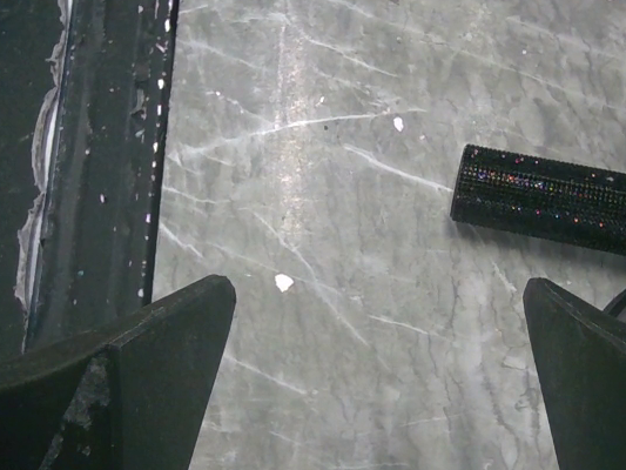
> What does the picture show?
A gripper's two dark fingers are above a grey marbled surface with white flecks, a sparkly black cylinder on the right and a worn dark strip on the left.
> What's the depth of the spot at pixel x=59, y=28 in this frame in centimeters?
33.0 centimetres.
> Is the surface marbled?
Yes, it has pale veins.
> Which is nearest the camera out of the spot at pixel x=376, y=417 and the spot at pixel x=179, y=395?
The spot at pixel x=179, y=395.
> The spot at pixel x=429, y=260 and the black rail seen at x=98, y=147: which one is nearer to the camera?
The spot at pixel x=429, y=260.
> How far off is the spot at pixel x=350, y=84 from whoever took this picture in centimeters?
28.9 centimetres.
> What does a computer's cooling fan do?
It moves air to carry heat away from the computer's parts.
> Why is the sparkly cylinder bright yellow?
The sparkly cylinder is actually black, not yellow.
